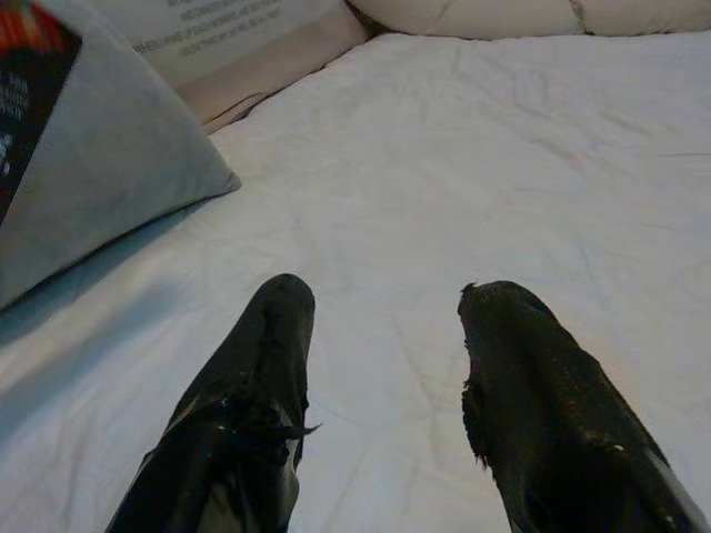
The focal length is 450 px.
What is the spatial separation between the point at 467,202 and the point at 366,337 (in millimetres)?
194

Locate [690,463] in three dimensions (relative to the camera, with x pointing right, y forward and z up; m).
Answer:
(0.171, 0.227, -0.099)

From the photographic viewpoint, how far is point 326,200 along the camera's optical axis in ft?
1.489

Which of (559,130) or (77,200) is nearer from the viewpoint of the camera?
(77,200)

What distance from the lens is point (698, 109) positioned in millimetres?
548

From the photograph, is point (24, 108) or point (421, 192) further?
point (421, 192)

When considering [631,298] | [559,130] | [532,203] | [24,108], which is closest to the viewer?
[24,108]

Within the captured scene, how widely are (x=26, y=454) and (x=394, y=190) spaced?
357 mm

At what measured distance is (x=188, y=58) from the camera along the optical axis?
0.628m

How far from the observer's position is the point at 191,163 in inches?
16.95

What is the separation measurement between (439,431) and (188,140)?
13.48 inches

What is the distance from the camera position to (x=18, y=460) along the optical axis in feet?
0.851

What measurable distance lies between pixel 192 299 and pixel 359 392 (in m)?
0.158

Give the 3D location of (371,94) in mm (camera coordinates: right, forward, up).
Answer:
(28, 688, 264)

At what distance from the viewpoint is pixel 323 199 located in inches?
17.96

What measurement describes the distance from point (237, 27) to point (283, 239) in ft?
1.551

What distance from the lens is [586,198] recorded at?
0.421 metres

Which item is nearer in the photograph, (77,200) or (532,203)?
(77,200)

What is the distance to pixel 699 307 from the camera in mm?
307

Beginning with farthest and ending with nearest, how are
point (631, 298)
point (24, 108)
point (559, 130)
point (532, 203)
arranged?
1. point (559, 130)
2. point (532, 203)
3. point (631, 298)
4. point (24, 108)

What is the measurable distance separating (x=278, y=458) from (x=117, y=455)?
237 mm

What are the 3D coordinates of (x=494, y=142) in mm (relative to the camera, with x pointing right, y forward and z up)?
(166, 524, 145)

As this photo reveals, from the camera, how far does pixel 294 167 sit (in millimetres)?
520
